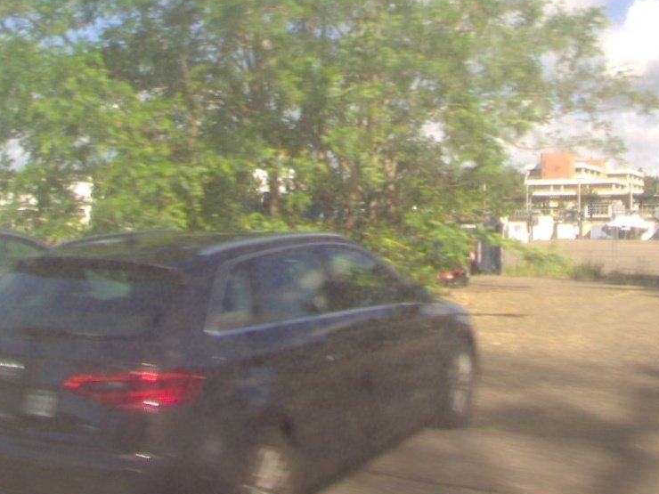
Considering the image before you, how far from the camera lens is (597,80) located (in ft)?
48.5

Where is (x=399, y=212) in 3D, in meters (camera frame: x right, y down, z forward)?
(1.33, -0.64, 16.81)

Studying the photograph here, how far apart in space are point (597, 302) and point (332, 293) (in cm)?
1049

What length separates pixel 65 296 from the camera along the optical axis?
479 cm

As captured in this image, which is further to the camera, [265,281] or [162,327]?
[265,281]

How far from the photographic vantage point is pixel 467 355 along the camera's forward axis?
6.28 m

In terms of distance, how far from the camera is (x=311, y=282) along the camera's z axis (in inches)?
188

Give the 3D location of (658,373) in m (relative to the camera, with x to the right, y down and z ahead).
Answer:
(3.00, 1.10, 8.19)

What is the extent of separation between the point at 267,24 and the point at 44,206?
3409 millimetres

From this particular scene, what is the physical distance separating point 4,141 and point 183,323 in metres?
7.89

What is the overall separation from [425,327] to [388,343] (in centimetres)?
64

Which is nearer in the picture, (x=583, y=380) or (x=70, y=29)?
(x=583, y=380)

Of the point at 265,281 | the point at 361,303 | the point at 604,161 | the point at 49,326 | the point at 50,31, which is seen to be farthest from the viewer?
the point at 604,161

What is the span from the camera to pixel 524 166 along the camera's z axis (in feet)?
40.0

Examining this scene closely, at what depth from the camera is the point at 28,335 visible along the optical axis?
12.4ft

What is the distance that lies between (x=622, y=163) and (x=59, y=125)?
1006 centimetres

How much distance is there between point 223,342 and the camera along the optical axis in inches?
154

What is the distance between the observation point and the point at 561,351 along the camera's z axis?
928 cm

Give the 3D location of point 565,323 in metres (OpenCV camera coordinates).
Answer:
(3.02, 0.94, 11.42)

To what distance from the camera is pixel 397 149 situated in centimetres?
1341

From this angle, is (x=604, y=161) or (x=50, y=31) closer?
(x=50, y=31)

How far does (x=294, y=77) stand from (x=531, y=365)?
3714mm

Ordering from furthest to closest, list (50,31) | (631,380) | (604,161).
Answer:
(604,161) → (50,31) → (631,380)
